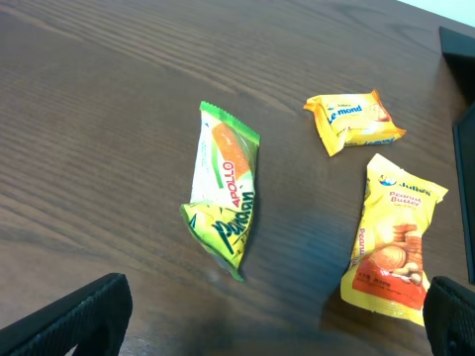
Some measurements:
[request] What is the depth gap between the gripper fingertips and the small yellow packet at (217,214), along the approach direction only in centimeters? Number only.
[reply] 9.5
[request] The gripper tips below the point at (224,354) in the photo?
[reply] no
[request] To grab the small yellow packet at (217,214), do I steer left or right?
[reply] left
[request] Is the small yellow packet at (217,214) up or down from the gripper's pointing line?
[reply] down
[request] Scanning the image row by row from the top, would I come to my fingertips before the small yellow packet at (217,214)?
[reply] no
